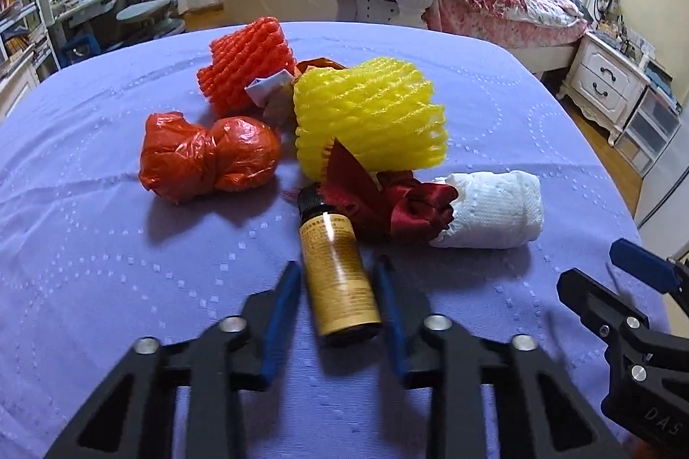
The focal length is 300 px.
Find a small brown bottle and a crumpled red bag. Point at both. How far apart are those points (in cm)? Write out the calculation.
Small brown bottle: at (340, 276), depth ≈ 10.5 cm
Crumpled red bag: at (202, 156), depth ≈ 13.5 cm
Difference in the image plane ≈ 8.3 cm
Depth difference = 13.5 - 10.5 = 3.0 cm
Total distance = √(difference in the image plane² + depth difference²) = √(8.3² + 3.0²) = 8.8 cm
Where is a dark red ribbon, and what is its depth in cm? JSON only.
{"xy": [394, 204], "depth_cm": 10.8}
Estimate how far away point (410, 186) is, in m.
0.11
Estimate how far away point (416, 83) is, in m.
0.12
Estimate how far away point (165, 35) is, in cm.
166.7
